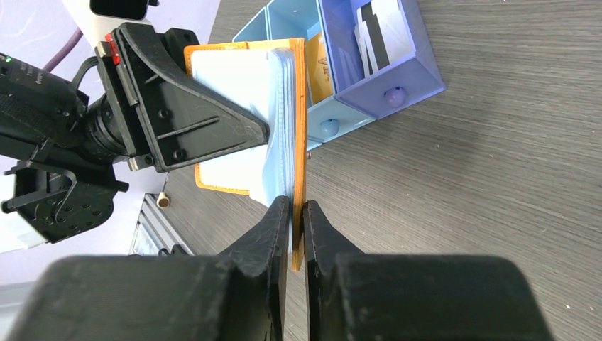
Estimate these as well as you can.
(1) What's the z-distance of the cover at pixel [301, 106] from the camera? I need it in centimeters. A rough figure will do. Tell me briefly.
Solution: In this image, the depth of the cover at pixel [301, 106] is roughly 14 cm.
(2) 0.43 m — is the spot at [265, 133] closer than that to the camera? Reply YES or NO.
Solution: YES
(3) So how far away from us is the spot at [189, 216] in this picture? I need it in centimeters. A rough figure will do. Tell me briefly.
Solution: The spot at [189, 216] sits 58 cm from the camera.
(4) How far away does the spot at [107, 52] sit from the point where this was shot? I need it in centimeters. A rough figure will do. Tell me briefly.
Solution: The spot at [107, 52] lies at roughly 20 cm from the camera.
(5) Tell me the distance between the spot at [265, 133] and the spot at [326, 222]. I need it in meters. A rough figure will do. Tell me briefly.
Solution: The estimated distance from the spot at [326, 222] to the spot at [265, 133] is 0.09 m.
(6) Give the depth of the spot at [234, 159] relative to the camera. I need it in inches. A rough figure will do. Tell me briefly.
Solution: In camera coordinates, the spot at [234, 159] has a depth of 8 in.
